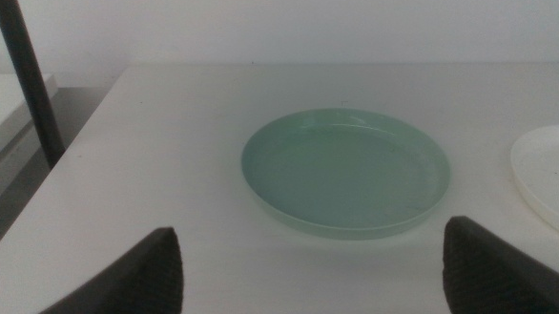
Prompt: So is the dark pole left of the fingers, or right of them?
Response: left

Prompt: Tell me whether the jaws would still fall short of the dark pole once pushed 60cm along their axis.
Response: No

